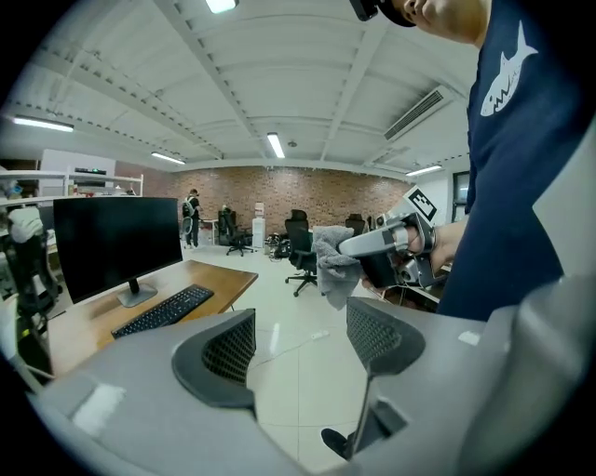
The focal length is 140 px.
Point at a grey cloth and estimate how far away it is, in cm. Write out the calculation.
Pixel: (338, 271)
Edge pixels: (318, 269), (358, 263)
Apparent span = sqrt((358 - 318)**2 + (269 - 263)**2) = 40 px
True span ~ 5.6 cm
Depth = focal length * true span / apparent span = 140 * 5.6 / 40 = 19.6 cm
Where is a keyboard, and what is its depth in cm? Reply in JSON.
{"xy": [177, 306], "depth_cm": 42.2}
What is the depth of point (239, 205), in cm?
413.7
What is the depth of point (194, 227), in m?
3.094
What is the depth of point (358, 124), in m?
2.147
